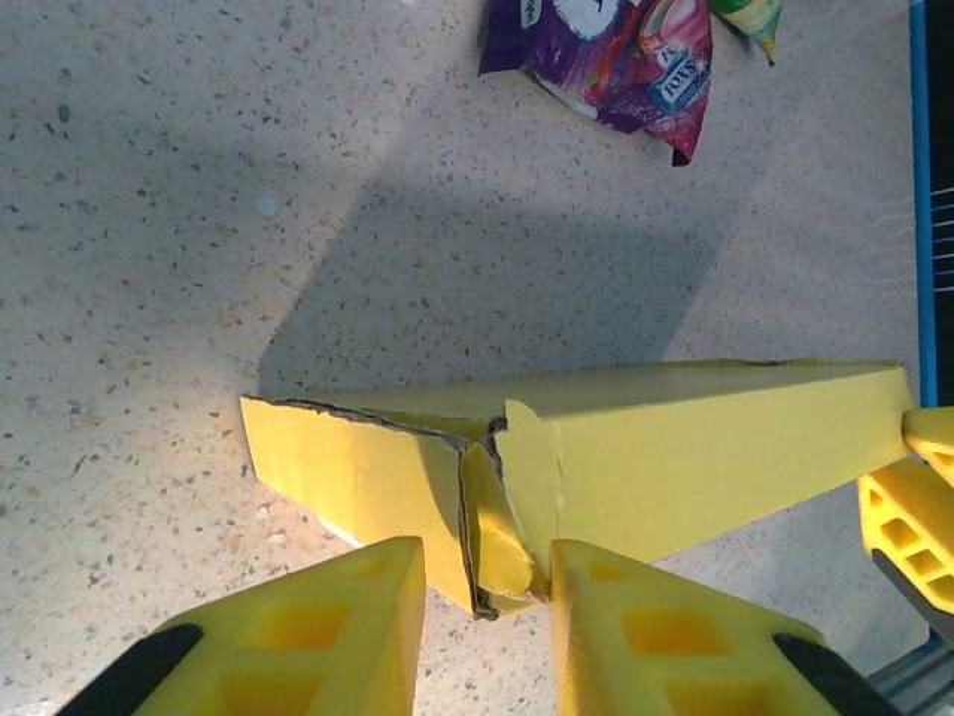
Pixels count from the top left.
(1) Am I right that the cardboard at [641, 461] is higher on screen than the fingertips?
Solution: yes
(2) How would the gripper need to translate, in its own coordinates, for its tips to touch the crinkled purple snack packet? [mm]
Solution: 72 mm right, 73 mm up and 268 mm forward
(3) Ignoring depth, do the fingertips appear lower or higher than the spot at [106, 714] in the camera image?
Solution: higher
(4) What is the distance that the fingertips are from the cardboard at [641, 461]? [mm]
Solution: 46 mm
